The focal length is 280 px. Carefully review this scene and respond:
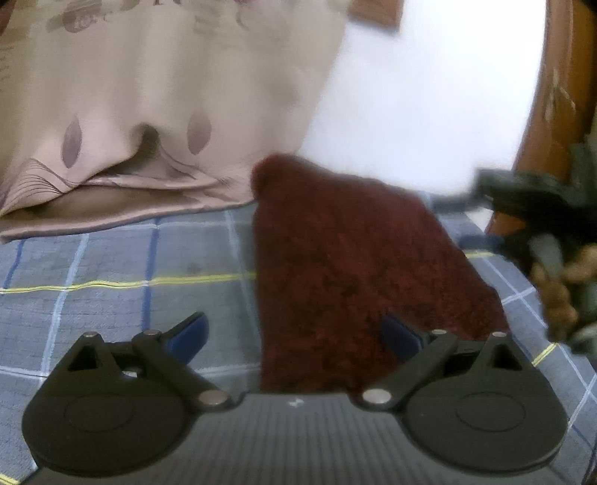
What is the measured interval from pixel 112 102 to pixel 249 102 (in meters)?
0.228

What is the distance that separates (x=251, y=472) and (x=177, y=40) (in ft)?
1.409

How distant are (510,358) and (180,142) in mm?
442

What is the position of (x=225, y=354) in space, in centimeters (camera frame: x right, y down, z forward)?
(-5.7, 8.5, 20.3)

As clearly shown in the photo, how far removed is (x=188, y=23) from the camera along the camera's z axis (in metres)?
0.263

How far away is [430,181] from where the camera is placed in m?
0.619

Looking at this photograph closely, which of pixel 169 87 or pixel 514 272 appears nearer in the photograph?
pixel 169 87

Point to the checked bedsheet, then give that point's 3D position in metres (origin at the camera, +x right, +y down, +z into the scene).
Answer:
[111,283], at (-0.184, 0.037, 0.230)

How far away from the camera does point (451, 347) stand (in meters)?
0.080

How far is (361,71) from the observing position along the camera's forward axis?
442mm

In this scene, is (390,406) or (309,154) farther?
(309,154)

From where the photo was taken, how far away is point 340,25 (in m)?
0.356

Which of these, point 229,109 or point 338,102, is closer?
point 229,109

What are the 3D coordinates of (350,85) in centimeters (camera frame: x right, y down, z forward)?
(9.9, -30.2, 45.5)

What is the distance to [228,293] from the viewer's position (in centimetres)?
25.5

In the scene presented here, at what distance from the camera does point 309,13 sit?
339mm

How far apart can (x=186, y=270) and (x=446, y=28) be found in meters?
0.664

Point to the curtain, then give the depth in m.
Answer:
(149, 111), 0.341 m

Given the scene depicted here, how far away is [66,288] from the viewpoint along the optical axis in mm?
213
